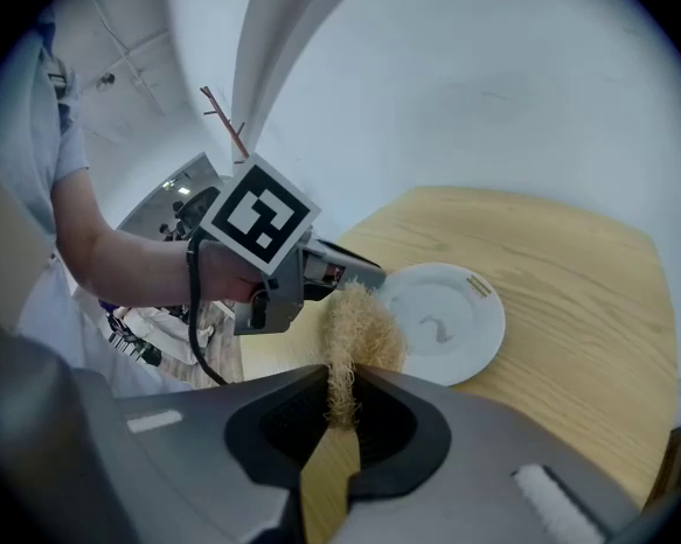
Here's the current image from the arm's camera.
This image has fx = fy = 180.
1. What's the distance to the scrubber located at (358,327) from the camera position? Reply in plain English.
Measured from the camera, the scrubber located at (358,327) is 11 cm away.
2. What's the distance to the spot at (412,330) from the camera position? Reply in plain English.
Measured from the camera, the spot at (412,330) is 17 cm away.
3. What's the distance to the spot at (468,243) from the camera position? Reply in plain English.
Measured from the camera, the spot at (468,243) is 23 cm away.
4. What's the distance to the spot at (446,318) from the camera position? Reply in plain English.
Measured from the camera, the spot at (446,318) is 16 cm away.
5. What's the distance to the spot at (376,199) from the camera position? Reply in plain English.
Measured from the camera, the spot at (376,199) is 68 cm away.
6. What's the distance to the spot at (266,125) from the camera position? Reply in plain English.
Measured from the camera, the spot at (266,125) is 88 cm away.
